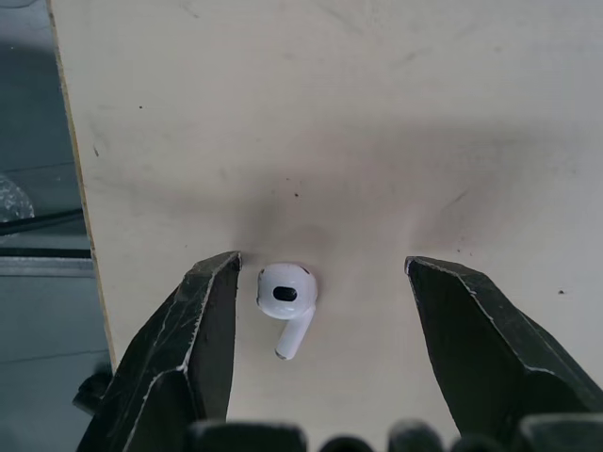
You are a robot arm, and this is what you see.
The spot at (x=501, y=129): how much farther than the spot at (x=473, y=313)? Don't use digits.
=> one inch
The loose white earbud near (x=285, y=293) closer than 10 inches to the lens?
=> yes
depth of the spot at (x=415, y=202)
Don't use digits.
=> four inches
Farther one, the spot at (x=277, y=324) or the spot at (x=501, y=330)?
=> the spot at (x=277, y=324)
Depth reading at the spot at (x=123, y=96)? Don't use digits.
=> four inches
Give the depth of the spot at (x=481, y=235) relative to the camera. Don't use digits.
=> four inches
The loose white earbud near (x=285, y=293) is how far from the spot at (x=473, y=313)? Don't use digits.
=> two inches
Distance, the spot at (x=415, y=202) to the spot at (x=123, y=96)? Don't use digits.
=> three inches
